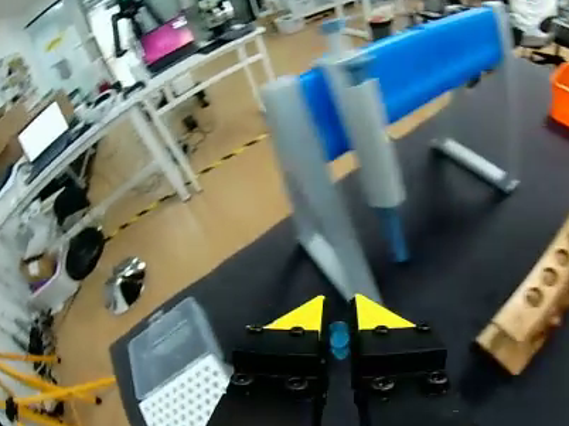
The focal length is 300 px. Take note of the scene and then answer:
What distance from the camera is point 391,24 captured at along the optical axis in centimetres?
237.2

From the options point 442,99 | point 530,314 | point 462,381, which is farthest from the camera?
point 442,99

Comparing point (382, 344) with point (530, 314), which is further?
point (530, 314)

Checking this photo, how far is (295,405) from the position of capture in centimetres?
6.6

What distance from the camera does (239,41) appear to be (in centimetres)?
141.2

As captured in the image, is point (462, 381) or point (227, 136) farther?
point (227, 136)

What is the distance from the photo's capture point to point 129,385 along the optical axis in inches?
14.52

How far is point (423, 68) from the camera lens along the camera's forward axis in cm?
21.9

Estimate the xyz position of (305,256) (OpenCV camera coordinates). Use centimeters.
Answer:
(2.8, 6.2, 42.4)

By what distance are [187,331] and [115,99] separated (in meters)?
1.517

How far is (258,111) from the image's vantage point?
2.332 metres

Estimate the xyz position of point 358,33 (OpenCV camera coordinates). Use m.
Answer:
(0.758, -1.983, 2.818)

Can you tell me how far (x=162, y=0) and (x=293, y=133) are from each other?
18.492ft

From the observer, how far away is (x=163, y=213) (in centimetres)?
189.0

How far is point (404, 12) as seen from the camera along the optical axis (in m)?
2.718

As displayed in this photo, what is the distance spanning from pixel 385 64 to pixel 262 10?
223.21 inches

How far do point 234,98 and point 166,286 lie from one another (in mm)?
1852

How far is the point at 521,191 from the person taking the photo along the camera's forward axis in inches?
13.99

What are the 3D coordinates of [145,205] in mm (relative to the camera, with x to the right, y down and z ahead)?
(-1014, -31, 2012)

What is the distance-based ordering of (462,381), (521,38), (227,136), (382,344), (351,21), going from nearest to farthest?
(382,344)
(462,381)
(521,38)
(227,136)
(351,21)

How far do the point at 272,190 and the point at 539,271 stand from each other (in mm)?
1513

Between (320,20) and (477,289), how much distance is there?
14.631 feet

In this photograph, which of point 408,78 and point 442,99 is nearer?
point 408,78
